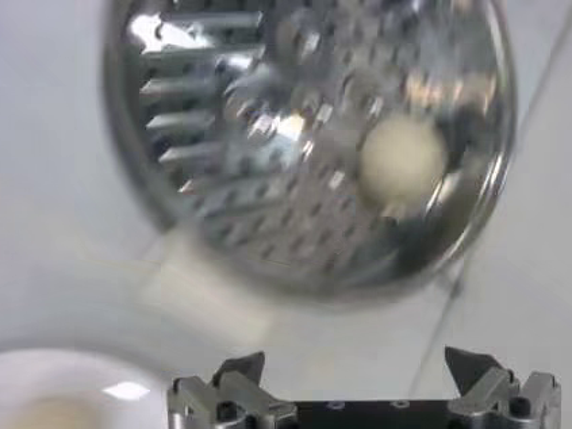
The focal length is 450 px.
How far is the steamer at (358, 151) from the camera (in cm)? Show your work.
Actual span ≈ 27.6 cm
Endpoints: (119, 151), (510, 151)
Span in pixels = 510 - 119 = 391 px
Distance from the camera = focal length · actual span / span in pixels = 450 · 27.6 / 391 = 31.8 cm
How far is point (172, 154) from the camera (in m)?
0.31
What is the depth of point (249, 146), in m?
0.33
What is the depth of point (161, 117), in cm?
30.1
